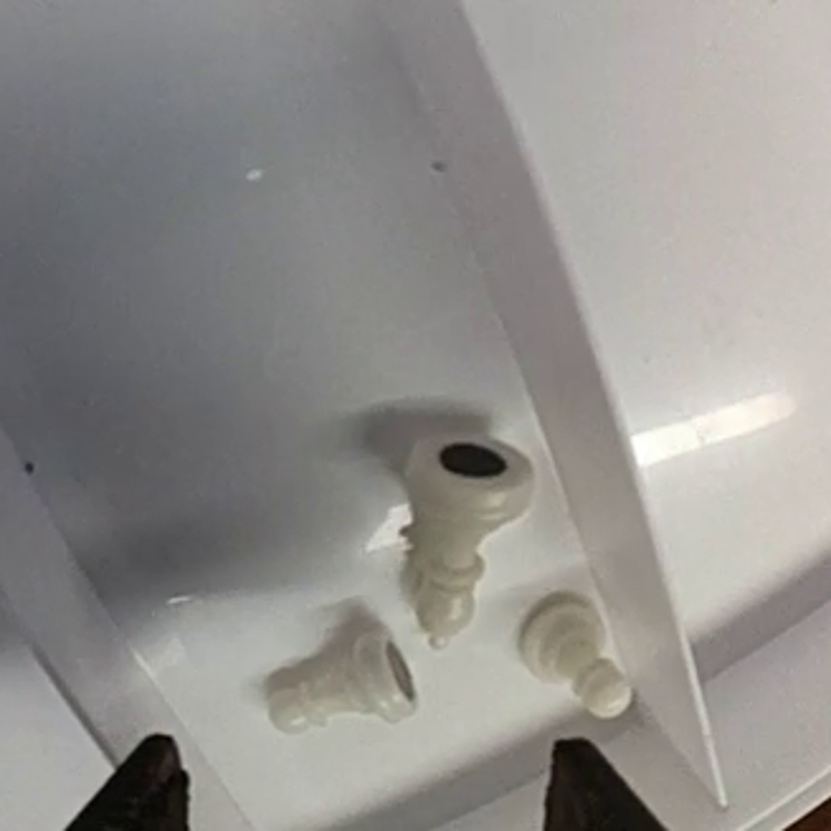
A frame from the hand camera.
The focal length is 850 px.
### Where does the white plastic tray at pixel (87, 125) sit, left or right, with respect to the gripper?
Looks like left.

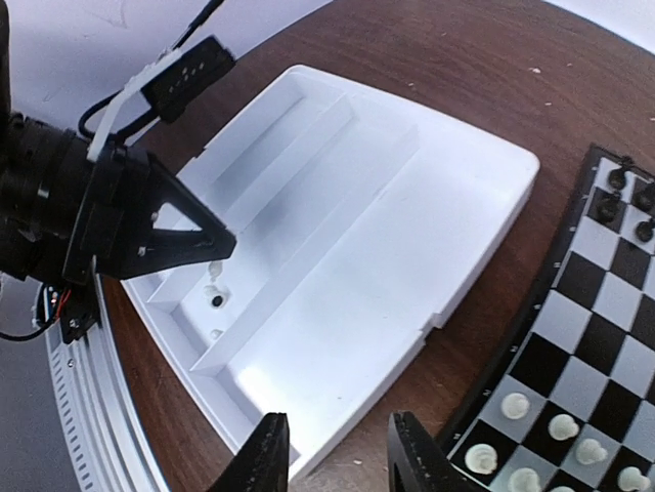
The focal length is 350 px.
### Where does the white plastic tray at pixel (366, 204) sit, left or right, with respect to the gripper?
Looks like right.

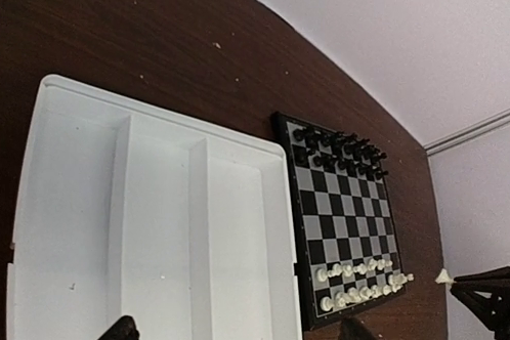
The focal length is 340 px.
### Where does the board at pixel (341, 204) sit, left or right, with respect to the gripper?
Looks like right.

